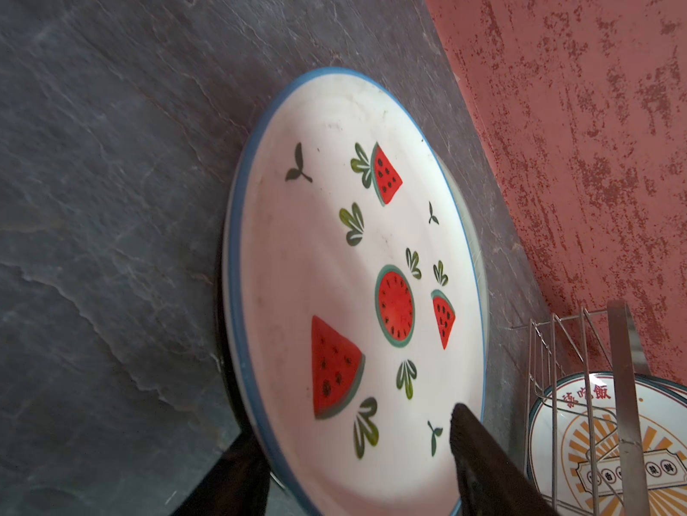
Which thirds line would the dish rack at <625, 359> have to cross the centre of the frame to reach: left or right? Left
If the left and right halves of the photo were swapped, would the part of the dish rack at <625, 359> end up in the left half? Yes
